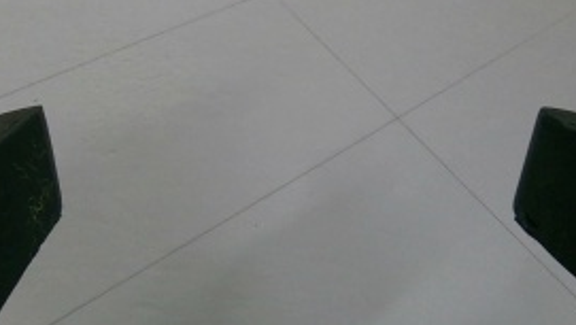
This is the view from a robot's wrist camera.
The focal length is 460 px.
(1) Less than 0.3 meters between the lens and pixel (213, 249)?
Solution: Yes
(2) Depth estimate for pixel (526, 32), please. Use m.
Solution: 0.238
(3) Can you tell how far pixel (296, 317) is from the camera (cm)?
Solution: 14.9
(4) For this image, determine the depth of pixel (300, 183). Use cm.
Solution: 17.5
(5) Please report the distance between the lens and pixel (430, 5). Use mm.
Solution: 240
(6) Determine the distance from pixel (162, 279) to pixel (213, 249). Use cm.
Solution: 1.9
